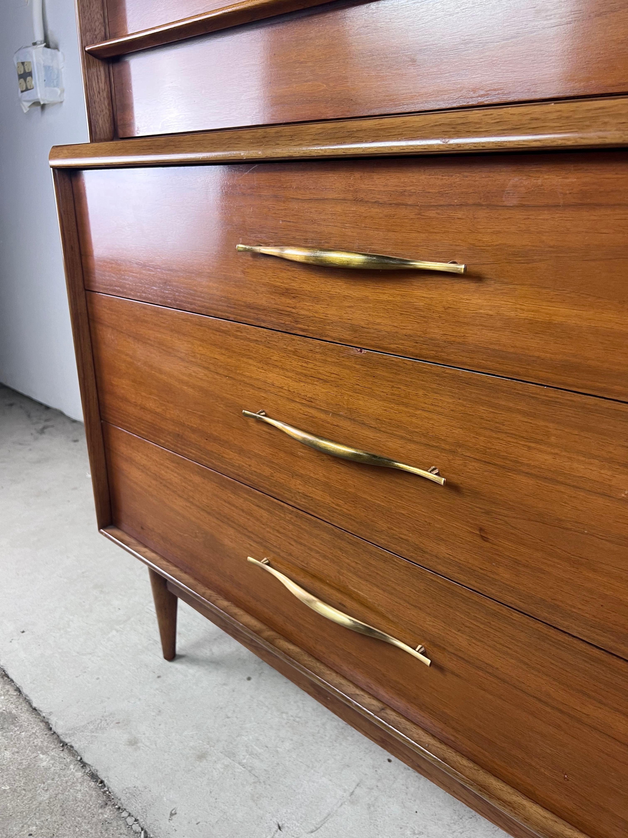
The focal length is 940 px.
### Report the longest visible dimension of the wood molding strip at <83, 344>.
Best guess, 0.5 metres.

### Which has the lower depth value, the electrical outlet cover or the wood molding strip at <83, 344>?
The wood molding strip.

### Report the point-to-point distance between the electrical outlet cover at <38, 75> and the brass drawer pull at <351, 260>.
Around 1.4 metres, point to point.

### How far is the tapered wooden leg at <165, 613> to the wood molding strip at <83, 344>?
The distance is about 0.4 metres.

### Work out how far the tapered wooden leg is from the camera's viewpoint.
Somewhere near 1.4 metres.

